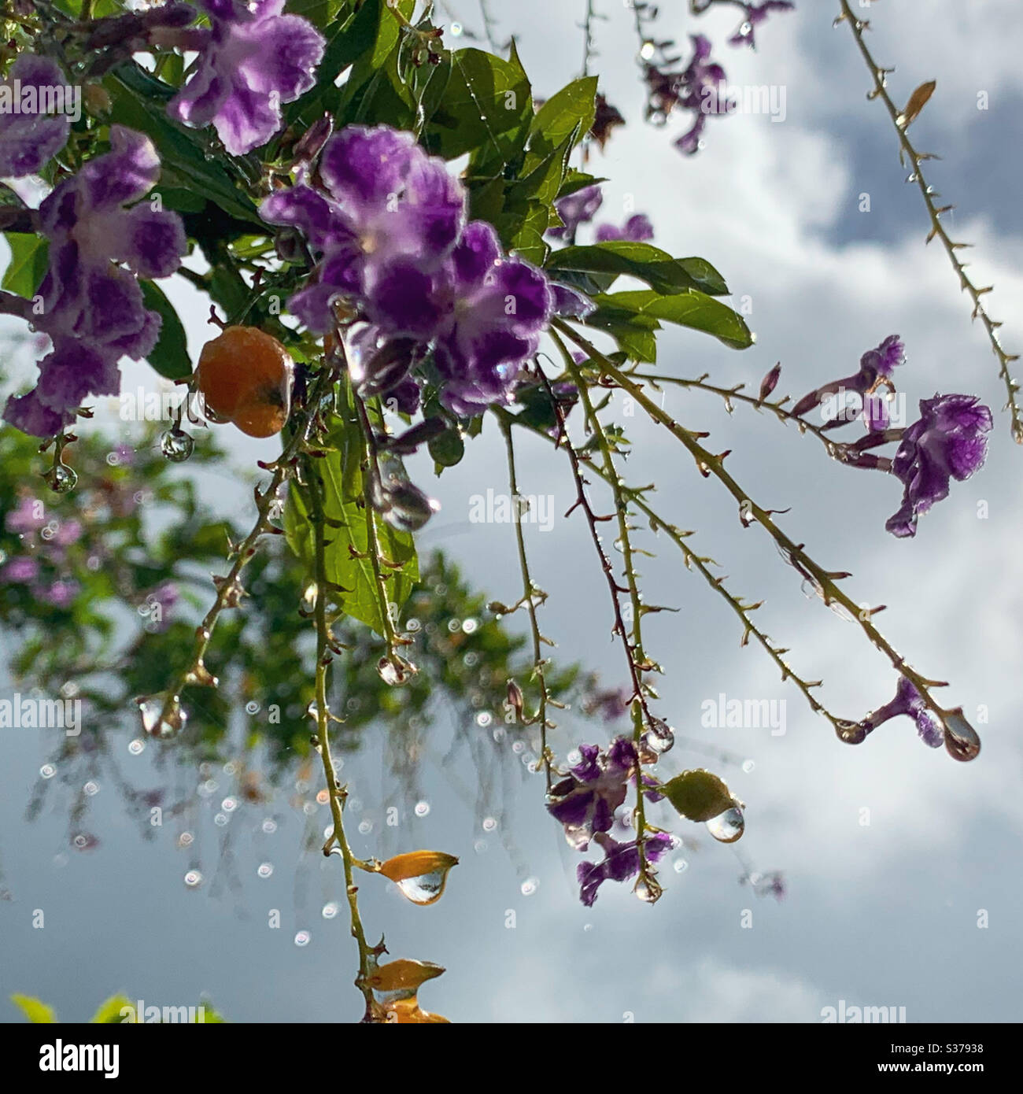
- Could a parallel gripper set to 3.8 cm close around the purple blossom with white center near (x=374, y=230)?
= yes
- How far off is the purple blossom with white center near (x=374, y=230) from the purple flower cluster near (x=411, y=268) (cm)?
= 0.5
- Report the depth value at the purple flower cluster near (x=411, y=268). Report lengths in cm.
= 10.8
